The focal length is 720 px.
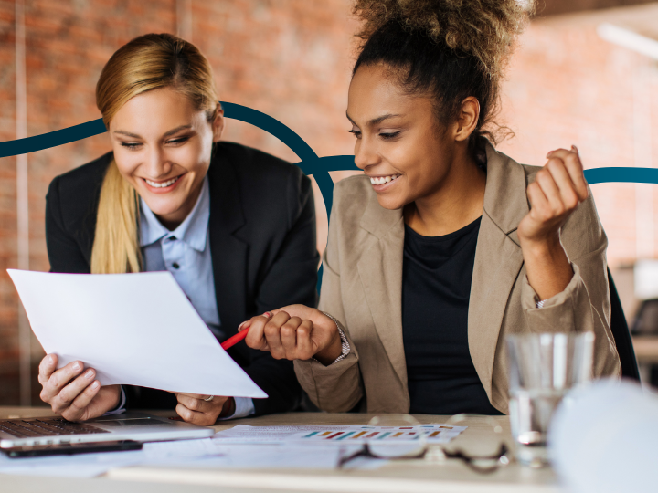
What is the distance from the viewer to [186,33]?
4.26 meters

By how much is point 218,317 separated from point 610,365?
0.79m

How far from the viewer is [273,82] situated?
15.2 feet

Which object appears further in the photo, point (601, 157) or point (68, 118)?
point (601, 157)

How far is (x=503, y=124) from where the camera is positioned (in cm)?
156

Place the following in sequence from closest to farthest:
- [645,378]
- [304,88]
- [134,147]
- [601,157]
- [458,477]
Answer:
[458,477]
[134,147]
[645,378]
[304,88]
[601,157]

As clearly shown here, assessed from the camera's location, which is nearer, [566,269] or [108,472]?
[108,472]

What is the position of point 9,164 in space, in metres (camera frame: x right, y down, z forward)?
(-1.53, -0.39, 3.51)

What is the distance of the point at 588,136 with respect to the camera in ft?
21.7

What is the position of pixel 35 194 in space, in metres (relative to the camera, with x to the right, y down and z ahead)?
(-1.44, -0.25, 3.59)

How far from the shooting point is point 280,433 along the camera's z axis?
3.03ft

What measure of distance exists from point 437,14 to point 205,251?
0.69m

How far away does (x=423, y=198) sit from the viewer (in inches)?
57.1

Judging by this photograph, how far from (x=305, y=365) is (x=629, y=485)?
857mm

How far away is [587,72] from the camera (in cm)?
672

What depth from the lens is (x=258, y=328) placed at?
3.54 ft

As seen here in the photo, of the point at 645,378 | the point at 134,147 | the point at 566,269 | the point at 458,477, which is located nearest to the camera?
the point at 458,477

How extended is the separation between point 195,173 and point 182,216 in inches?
5.3

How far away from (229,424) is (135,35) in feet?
11.2

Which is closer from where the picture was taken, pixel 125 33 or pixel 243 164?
pixel 243 164

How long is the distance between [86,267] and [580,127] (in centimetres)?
584

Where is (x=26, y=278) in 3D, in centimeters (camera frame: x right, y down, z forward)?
(-38, 4, 93)

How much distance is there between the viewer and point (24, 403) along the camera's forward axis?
359 cm
